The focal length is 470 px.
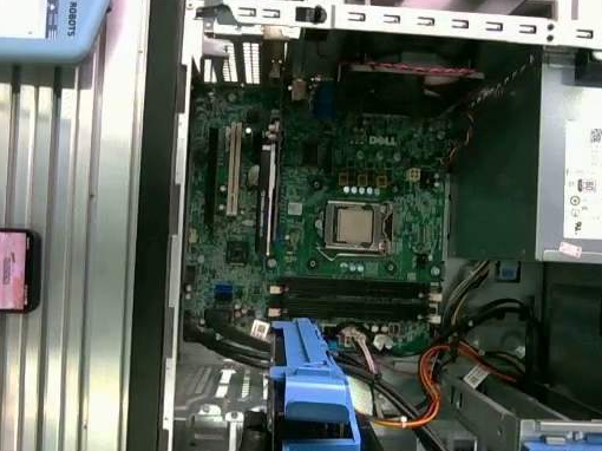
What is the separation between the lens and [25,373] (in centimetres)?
43.1

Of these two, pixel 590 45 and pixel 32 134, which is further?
pixel 32 134

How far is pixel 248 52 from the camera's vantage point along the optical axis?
367 millimetres

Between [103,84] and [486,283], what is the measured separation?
0.42m

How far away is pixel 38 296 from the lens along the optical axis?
43.2 centimetres

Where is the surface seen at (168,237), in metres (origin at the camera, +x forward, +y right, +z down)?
(0.280, -0.081, 0.008)

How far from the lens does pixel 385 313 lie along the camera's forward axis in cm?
43.9

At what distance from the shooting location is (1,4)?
1.368ft

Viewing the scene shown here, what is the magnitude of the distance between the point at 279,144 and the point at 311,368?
10.43 inches

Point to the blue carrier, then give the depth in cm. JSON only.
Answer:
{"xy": [314, 412], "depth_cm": 12.3}

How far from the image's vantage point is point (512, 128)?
0.36 meters

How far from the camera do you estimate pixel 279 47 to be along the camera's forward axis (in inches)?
13.84

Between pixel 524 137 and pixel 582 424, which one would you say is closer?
pixel 582 424

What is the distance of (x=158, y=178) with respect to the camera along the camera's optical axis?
0.28 metres

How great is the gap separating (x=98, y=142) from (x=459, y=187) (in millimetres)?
351

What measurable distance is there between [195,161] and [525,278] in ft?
1.12

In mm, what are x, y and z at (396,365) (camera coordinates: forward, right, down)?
(442, 90, 133)

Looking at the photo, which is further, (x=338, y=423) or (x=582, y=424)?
(x=582, y=424)
